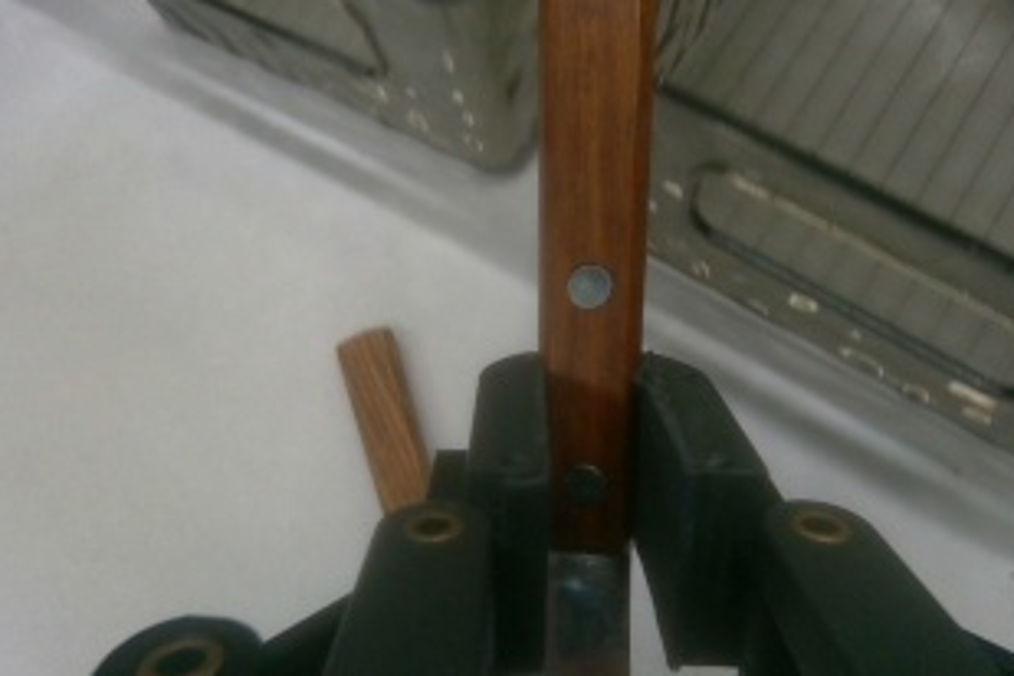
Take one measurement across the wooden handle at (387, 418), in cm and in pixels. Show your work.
Actual size ≈ 1.5 cm
Opposite edges: (360, 426), (414, 411)
Size in the image = √((414 − 360)² + (426 − 411)²) = 56 px
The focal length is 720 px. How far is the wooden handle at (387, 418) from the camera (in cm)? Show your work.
Distance = focal length × actual size ÷ size in the image = 720 × 1.5 ÷ 56 = 19.3 cm
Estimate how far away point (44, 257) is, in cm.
23.3
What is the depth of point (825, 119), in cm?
21.0
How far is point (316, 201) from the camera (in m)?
0.225
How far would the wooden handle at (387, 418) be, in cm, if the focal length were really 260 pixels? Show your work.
Distance = focal length × actual size ÷ size in the image = 260 × 1.5 ÷ 56 = 7.0 cm
